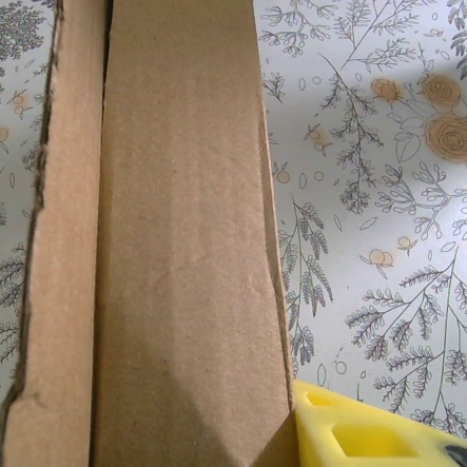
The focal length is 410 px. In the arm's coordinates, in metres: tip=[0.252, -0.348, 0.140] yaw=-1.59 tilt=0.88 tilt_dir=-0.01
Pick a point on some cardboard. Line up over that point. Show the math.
Cardboard: at (182, 264)
Where the gripper would land: (193, 403)
Error right in the image ≈ 0.000 m
Error up in the image ≈ 0.023 m
Image right, in the arm's axes = (cos(yaw), sin(yaw)) = (cos(-1.59), sin(-1.59)) = (-0.019, -1.000)
Image up, in the arm's axes = (-sin(yaw), cos(yaw)) = (1.000, -0.019)
Move = error right × image right + error up × image up = 0.000 × (-0.019, -1.000) + 0.023 × (1.000, -0.019) = (0.023, 0.000) m
Goal = tip + move = (0.252, -0.348) + (0.023, 0.000) = (0.275, -0.348) m
Length of the move = √(0.023² + 0.000²) = 0.023 m
Lined up already (within 0.02 m)? 0.023 ≥ 0.02, so no
